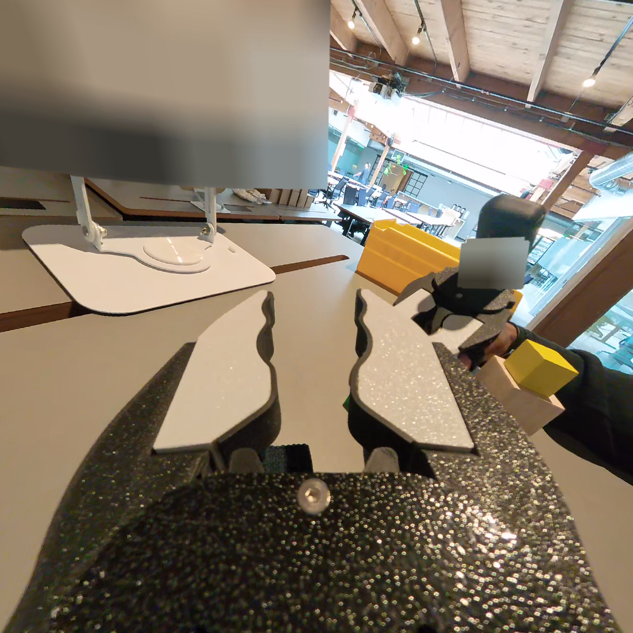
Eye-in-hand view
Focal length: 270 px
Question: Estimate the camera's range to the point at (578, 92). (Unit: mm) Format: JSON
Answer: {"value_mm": 4015}

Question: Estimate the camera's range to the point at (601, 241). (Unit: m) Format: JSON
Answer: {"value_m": 4.372}

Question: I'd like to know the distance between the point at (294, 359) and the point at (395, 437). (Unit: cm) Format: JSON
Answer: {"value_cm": 19.6}

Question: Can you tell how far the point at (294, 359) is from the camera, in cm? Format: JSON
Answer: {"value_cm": 25.6}

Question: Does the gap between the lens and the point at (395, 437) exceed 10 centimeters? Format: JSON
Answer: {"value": false}

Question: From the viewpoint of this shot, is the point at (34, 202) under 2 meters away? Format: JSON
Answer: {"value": true}

